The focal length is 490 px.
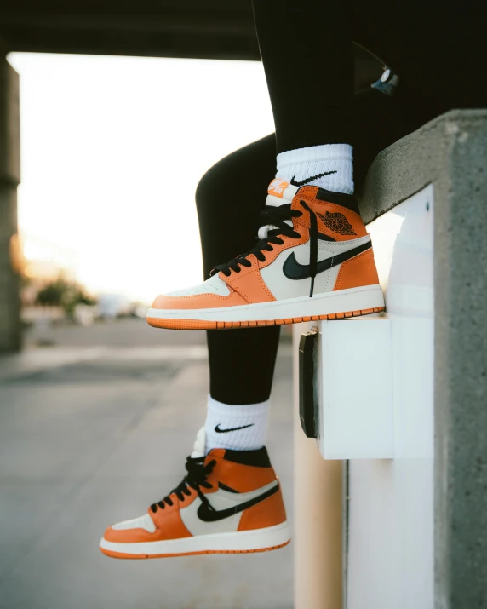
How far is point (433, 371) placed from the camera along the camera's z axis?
519 millimetres

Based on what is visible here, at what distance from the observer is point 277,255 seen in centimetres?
73

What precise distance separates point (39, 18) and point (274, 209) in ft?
23.9

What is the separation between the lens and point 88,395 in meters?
4.32

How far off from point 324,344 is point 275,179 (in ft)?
0.94

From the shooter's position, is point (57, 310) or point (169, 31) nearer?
point (169, 31)

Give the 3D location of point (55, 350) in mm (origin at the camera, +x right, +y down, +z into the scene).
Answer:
(-3707, 908, 9727)

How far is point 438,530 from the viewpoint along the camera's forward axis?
19.1 inches

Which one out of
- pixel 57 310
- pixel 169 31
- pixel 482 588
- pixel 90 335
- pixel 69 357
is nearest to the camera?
pixel 482 588

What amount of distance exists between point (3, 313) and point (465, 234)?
394 inches

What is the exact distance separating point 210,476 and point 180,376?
473 centimetres

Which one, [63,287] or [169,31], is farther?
[63,287]

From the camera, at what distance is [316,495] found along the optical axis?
1036mm

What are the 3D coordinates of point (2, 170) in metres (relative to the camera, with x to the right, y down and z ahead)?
(-4.21, -2.33, 8.59)

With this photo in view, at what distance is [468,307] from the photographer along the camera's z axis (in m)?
0.47

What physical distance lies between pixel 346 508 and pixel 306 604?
30 centimetres

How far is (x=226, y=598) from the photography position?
1.37 m

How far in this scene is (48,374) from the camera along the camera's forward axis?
5824 millimetres

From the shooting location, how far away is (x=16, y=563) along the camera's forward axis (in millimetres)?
1473

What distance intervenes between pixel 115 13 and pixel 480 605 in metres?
7.21

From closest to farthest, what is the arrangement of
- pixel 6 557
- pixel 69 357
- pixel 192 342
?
1. pixel 6 557
2. pixel 69 357
3. pixel 192 342

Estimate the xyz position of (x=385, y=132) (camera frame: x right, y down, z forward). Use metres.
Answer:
(0.24, -0.30, 0.85)

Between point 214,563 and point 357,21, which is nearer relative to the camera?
point 357,21
